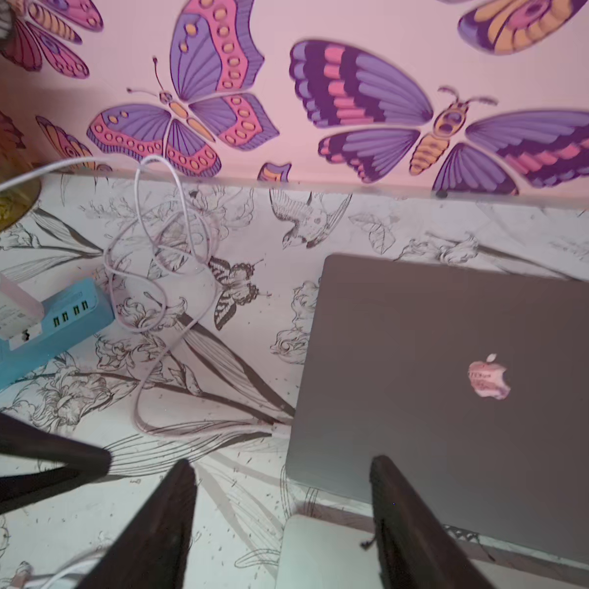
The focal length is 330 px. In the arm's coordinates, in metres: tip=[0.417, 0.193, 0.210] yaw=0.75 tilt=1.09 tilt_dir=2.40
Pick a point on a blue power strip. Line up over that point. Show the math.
Blue power strip: at (79, 311)
Where the gripper would land: (321, 518)
Offset right in the image ≈ -0.244 m
Offset up in the image ≈ 0.171 m
Image right, in the arm's axes = (cos(yaw), sin(yaw)) = (cos(0.75), sin(0.75)) = (0.732, 0.682)
Image up, in the arm's axes = (-sin(yaw), cos(yaw)) = (-0.682, 0.732)
Move = offset right · image right + offset up · image up = -0.244 · (0.732, 0.682) + 0.171 · (-0.682, 0.732) = (-0.295, -0.041) m
Target = tip + move = (0.417, 0.193) + (-0.295, -0.041) = (0.122, 0.152) m
Distance to move = √((-0.295)² + (-0.041)²) = 0.298 m
Lined up before moving (within 0.02 m)? 0.298 ≥ 0.02, so no
